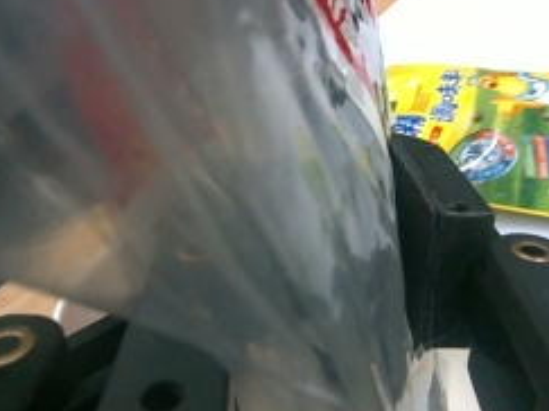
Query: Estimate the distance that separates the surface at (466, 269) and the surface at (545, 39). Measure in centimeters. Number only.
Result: 39.2
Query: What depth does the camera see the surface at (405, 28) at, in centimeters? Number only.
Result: 45.7
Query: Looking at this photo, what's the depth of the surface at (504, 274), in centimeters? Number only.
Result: 7.0
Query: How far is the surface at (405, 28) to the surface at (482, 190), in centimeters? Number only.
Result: 23.9
